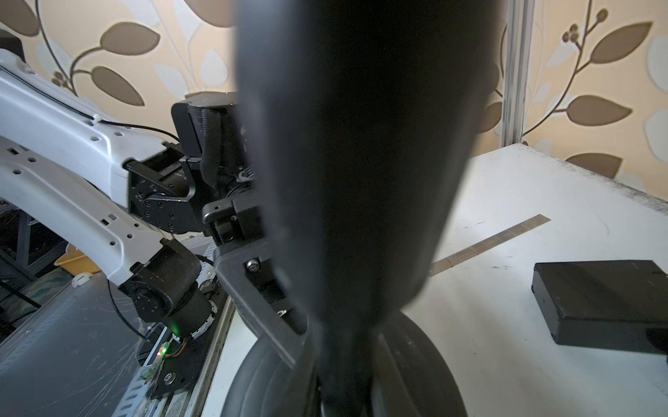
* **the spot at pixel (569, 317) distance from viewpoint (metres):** 0.23
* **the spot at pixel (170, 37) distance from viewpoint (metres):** 0.49
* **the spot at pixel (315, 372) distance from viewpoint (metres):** 0.07
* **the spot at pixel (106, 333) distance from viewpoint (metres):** 0.47
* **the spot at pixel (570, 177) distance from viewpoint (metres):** 0.44
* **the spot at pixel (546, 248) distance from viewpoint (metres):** 0.34
